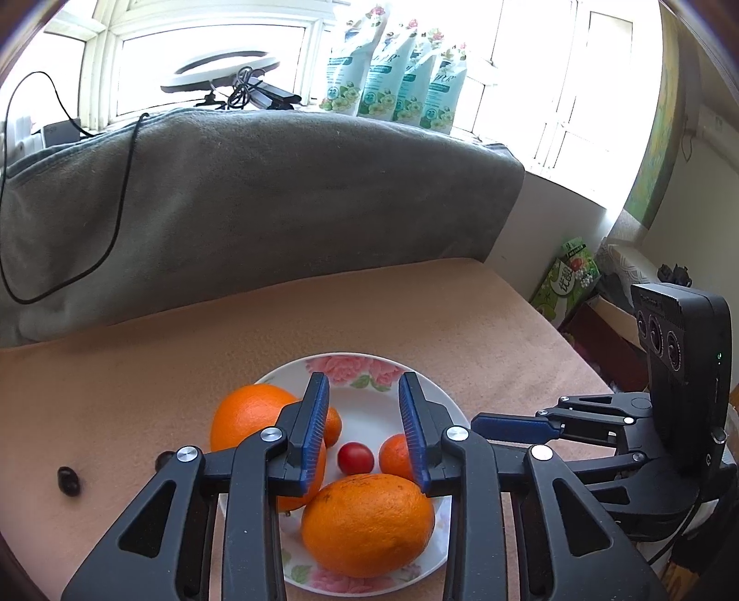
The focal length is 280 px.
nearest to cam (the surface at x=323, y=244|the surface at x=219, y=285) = surface at x=219, y=285
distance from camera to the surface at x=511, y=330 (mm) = 335
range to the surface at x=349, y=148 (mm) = 229
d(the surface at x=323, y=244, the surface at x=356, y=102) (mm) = 255
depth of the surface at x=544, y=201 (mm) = 447
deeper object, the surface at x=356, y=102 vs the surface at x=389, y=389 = surface at x=356, y=102
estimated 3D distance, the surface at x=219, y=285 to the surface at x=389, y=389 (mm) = 182
